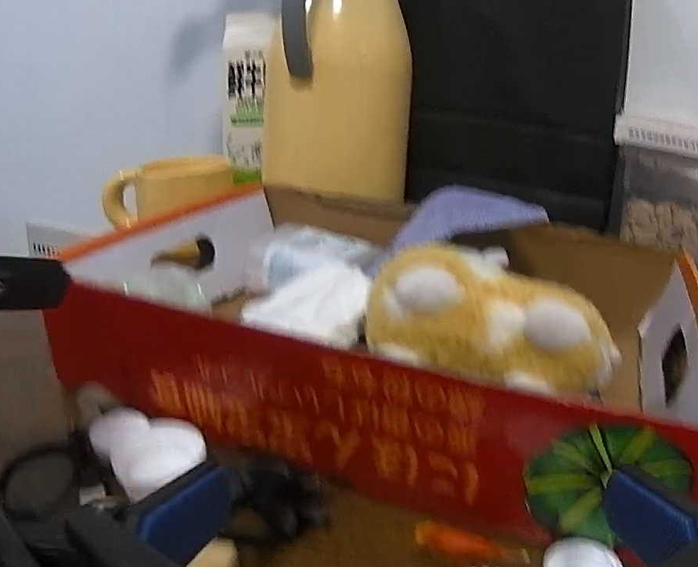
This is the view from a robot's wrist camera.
- measured distance the surface at (213,553) to the surface at (521,478): 0.11 metres
- 3D dist the surface at (306,285) to the surface at (5,161): 1.30 metres
- the surface at (189,196) camera range: 0.50 metres
- the surface at (5,161)/the surface at (651,187) farther from lens: The surface at (5,161)
- the surface at (100,534) depth value: 0.08 metres
